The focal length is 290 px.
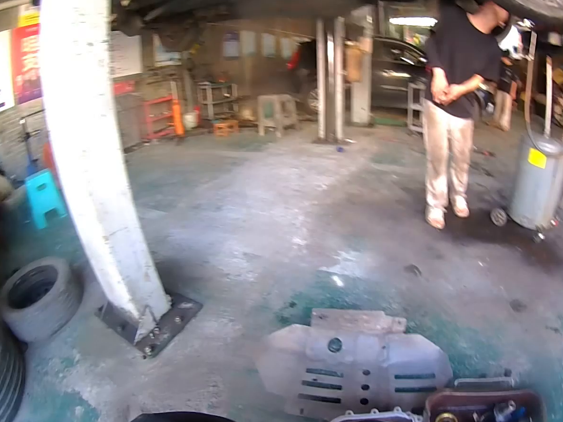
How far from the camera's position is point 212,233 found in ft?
5.784

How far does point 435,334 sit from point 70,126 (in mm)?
1536

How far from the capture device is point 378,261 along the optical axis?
146.2cm

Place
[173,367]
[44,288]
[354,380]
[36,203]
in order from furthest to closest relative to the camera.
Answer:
[36,203] → [44,288] → [173,367] → [354,380]

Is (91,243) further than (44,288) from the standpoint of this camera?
No

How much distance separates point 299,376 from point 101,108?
1.078 m

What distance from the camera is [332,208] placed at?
194.9 centimetres

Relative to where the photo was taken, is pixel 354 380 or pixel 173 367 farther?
pixel 173 367

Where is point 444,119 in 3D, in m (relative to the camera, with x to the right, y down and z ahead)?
(0.932, -0.536, 1.441)

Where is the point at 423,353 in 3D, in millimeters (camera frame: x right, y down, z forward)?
(501, 520, 871)

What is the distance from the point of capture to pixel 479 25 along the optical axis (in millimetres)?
1059

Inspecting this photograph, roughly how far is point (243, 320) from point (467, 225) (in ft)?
4.975

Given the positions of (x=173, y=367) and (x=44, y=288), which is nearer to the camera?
(x=173, y=367)

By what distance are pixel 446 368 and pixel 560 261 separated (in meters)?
1.216

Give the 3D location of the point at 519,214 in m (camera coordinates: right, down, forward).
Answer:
(1.560, 0.029, 1.459)

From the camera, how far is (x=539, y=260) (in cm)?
121.4

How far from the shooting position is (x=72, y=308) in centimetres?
107.0

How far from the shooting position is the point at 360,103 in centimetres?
397.4

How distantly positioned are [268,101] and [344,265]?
2.811 meters

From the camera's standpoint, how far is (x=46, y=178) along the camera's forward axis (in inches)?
76.92

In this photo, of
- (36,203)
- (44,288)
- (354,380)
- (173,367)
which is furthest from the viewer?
(36,203)

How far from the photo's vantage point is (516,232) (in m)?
1.469

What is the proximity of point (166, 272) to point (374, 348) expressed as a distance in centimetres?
110.4
